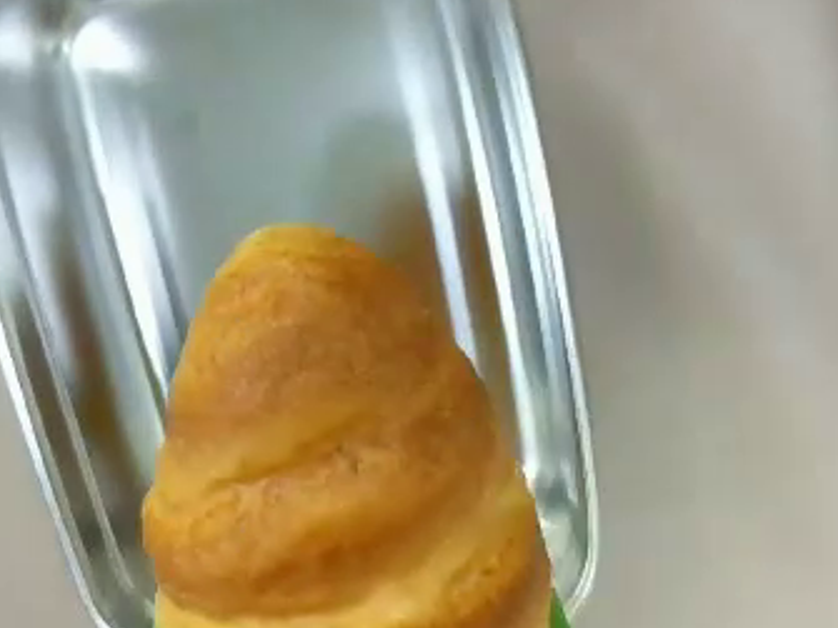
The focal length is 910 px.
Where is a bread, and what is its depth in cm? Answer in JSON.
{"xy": [341, 529], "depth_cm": 10.3}
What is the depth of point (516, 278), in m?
0.224
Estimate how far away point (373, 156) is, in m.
0.224
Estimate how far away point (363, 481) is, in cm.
10.3
